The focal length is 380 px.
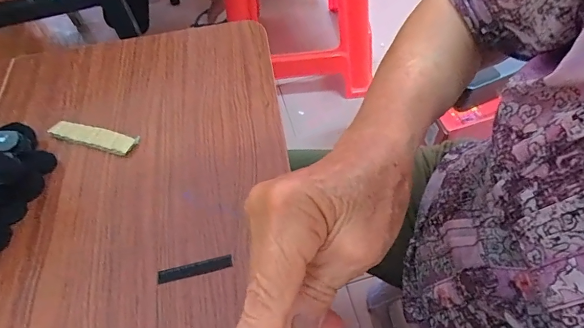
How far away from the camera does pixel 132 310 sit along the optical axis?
0.891 feet

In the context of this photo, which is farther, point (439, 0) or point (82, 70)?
point (82, 70)

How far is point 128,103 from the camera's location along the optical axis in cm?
37.6

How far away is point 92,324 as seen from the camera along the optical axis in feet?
0.881

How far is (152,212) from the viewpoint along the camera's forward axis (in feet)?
1.019

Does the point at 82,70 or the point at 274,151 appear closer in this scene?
the point at 274,151

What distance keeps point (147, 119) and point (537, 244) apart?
1.058 feet

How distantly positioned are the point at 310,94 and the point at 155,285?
891 millimetres

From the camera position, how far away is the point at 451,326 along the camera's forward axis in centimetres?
29.4

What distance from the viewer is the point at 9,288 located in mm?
291

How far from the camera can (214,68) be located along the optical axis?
40.0 centimetres

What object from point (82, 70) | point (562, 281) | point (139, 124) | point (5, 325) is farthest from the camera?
point (82, 70)

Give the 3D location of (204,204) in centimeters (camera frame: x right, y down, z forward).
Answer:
(-7.2, 3.3, 31.4)

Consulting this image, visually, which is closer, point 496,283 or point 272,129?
point 496,283

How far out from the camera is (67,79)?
1.347 ft

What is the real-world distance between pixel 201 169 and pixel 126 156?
7.4 centimetres

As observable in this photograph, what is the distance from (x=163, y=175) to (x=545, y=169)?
10.86 inches

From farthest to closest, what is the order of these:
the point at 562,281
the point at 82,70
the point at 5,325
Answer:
the point at 82,70 > the point at 5,325 > the point at 562,281

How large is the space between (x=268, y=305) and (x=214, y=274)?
0.449 ft

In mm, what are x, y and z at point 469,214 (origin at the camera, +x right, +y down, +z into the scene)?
(136, 39, 295)

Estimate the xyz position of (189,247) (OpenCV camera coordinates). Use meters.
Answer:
(-0.078, 0.064, 0.294)

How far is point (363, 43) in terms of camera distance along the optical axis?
3.176 ft

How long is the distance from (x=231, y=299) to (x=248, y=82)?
0.693ft
